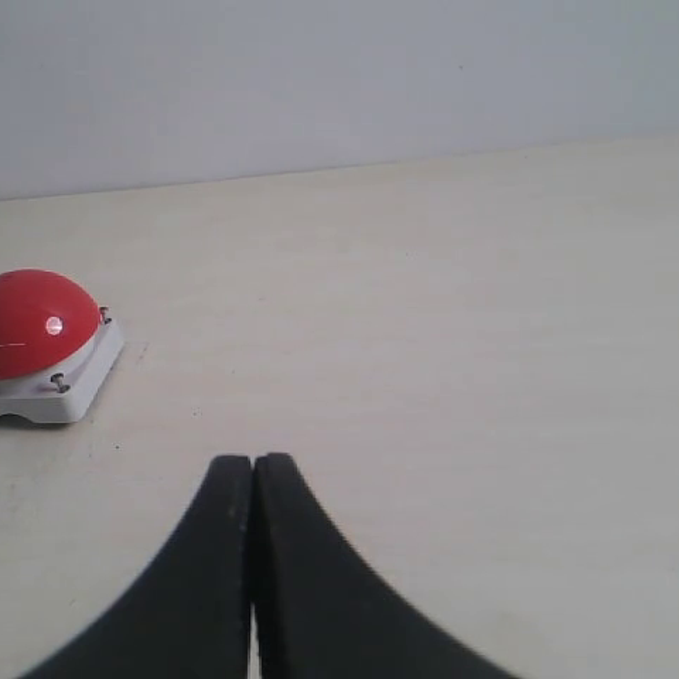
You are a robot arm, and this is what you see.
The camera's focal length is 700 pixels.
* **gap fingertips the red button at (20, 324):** 0.314 m
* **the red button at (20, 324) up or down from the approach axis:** down
